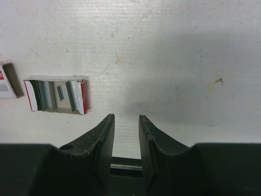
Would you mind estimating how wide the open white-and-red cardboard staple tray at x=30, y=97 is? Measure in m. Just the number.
0.043

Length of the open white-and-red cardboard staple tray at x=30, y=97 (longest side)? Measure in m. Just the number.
0.070

